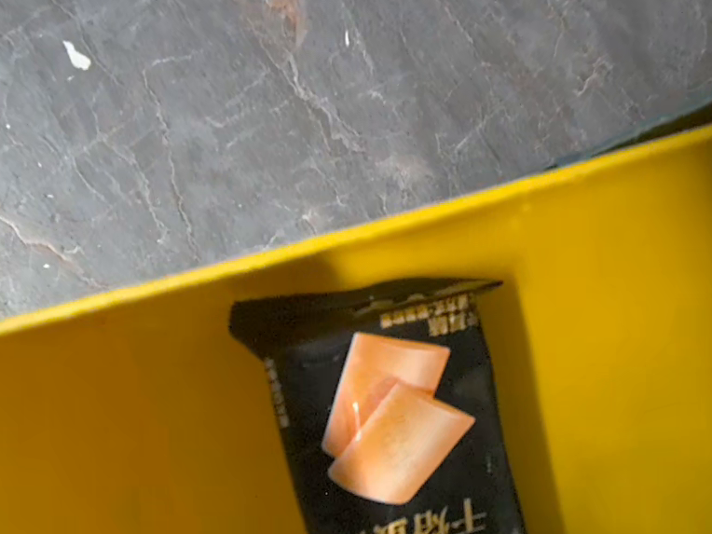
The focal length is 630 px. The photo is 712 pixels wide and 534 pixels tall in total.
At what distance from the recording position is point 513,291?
0.439 ft

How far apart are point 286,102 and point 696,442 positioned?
0.218 m

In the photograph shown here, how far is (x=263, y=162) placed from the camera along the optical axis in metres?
0.292

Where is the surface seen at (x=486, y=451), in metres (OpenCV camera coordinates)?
(0.027, 0.035, 0.123)

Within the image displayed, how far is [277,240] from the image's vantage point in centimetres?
29.2

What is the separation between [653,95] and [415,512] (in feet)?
0.835

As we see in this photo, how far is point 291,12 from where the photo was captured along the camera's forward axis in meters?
0.292

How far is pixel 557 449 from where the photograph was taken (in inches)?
5.34

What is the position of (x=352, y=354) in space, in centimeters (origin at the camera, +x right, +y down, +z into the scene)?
(0.0, 1.6, 12.5)

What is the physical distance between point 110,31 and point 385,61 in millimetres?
108

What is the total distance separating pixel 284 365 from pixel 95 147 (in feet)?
0.640

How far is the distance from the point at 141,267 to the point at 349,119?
4.13 inches

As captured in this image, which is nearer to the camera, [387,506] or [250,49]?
[387,506]

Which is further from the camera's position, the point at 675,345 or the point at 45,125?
the point at 45,125

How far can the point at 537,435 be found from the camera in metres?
0.135

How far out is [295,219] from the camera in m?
0.293

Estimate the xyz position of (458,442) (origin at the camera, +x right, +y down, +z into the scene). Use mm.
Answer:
(21, 33, 124)

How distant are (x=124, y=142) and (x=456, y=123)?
138 mm

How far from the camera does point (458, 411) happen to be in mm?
124

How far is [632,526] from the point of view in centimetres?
13.6

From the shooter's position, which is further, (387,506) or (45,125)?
(45,125)
